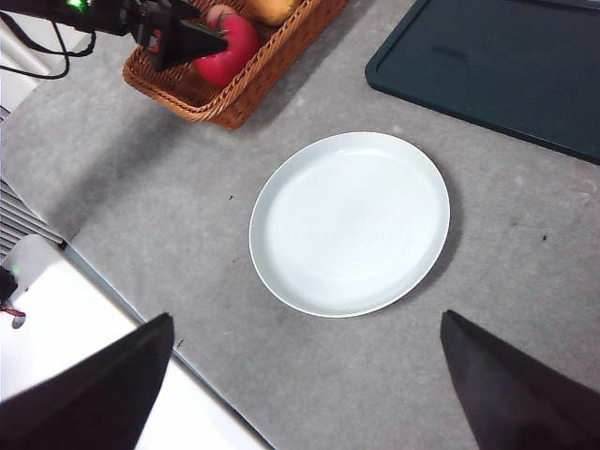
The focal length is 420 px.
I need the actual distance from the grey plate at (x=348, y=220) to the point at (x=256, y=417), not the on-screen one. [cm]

18.6 centimeters.

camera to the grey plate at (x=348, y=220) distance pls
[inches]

15.5 inches.

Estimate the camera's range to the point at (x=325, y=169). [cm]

42.7 centimeters.

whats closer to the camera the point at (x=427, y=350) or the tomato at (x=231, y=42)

The point at (x=427, y=350).

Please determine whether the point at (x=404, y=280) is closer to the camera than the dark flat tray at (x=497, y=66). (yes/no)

Yes.

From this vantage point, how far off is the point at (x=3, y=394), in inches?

17.4 inches.

